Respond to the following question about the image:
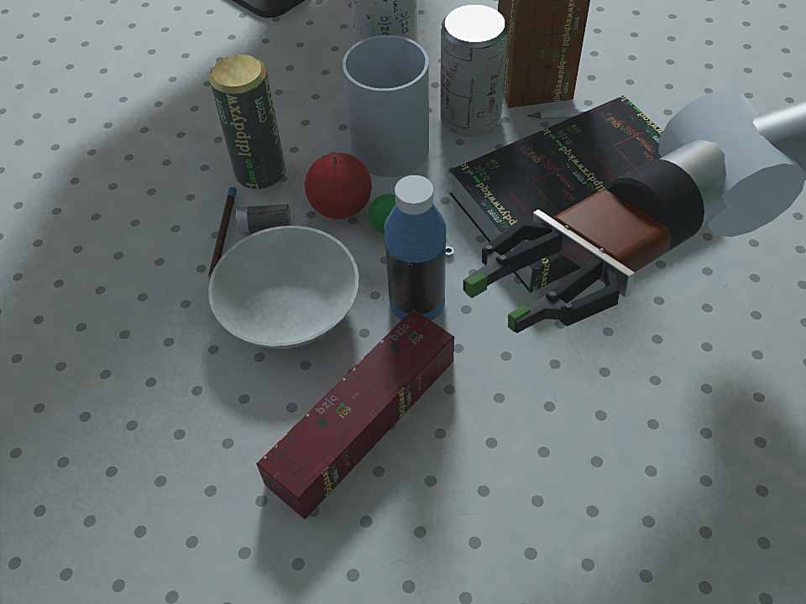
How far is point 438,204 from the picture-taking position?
853 mm

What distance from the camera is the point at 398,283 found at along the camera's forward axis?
28.66 inches

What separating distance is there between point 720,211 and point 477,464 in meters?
0.274

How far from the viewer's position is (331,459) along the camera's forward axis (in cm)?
64.8

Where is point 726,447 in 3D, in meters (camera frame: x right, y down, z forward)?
(0.263, 0.118, 0.690)

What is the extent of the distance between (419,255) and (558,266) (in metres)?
0.156

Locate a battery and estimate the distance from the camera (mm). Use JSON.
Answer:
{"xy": [262, 217], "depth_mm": 819}

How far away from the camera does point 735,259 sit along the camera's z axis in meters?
0.802

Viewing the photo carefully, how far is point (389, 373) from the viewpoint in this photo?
0.691 m

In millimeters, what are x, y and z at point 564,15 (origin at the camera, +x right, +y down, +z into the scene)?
(161, -285, 845)

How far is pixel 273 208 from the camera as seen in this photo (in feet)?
2.696

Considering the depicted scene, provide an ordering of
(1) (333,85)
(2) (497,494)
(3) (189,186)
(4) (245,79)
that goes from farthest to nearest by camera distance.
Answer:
(1) (333,85) → (3) (189,186) → (4) (245,79) → (2) (497,494)

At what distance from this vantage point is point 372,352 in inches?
27.69

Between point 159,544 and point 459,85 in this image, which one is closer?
point 159,544

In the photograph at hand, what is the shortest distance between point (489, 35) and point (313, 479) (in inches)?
17.82

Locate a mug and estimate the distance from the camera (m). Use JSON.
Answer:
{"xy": [389, 112], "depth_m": 0.807}

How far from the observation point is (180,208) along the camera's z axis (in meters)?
0.860

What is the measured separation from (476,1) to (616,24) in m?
0.173

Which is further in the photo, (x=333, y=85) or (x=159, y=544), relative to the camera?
(x=333, y=85)
